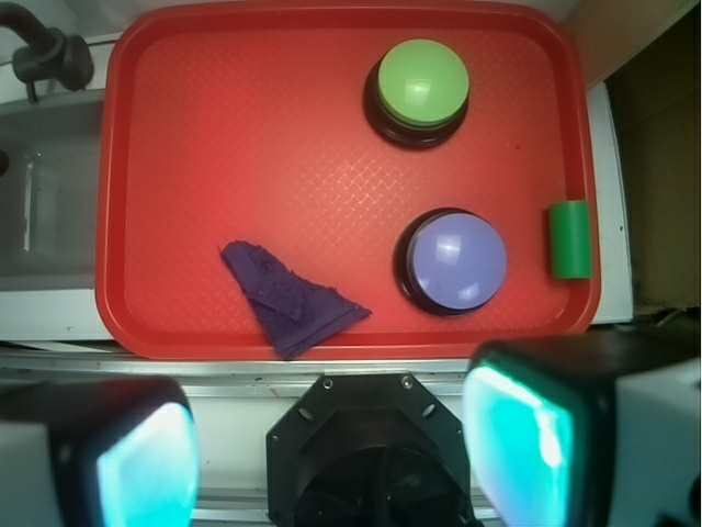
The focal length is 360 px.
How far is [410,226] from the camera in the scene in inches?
11.43

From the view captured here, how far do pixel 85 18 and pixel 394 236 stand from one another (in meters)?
0.339

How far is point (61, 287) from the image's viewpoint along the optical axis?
0.973 feet

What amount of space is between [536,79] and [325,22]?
0.194 m

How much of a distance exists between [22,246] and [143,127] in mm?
151

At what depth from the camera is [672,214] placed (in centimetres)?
27.7

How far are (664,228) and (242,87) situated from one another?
38.3 centimetres

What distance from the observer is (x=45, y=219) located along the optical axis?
0.984 ft

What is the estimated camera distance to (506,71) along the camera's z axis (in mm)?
308

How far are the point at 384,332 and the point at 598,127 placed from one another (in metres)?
0.269

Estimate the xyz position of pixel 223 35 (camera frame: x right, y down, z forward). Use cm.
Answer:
(-9.8, -20.6, 30.8)

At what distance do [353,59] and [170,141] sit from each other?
0.566 feet

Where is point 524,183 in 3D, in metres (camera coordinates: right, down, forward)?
(0.163, -0.072, 0.301)

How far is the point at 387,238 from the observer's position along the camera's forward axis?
0.975 ft

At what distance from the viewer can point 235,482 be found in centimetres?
28.6

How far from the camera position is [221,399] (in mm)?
290

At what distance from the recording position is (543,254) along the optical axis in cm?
29.8

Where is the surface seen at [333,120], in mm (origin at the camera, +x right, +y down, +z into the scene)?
(0, -125, 304)
